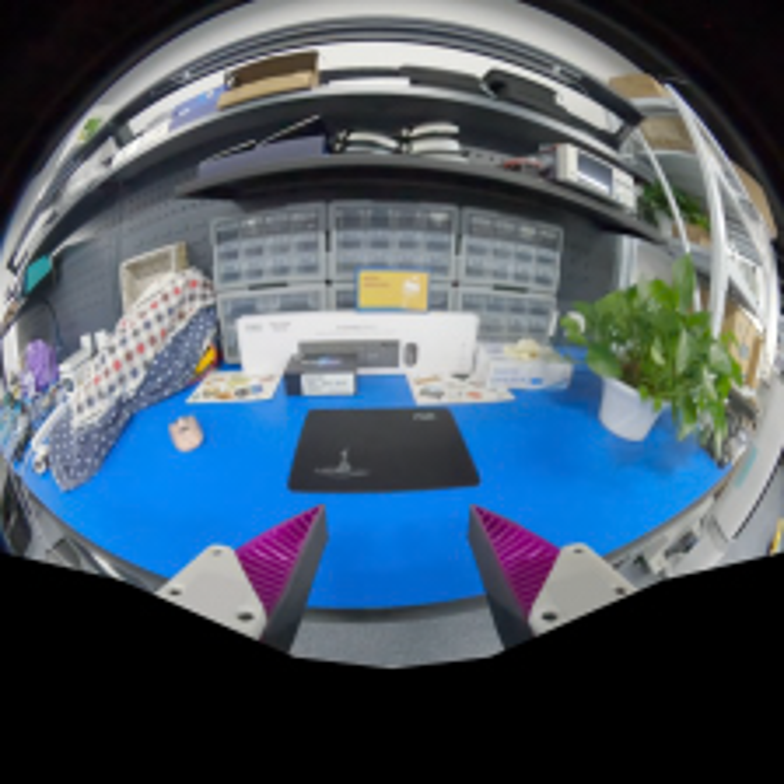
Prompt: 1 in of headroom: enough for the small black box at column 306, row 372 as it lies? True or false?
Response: false

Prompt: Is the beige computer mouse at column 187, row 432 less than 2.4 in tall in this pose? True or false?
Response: true

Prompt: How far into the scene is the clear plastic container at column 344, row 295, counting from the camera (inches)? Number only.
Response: 26.3

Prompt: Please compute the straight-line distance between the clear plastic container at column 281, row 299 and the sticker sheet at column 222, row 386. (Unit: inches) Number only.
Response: 9.7

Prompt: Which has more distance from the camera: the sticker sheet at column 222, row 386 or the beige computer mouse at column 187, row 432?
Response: sticker sheet

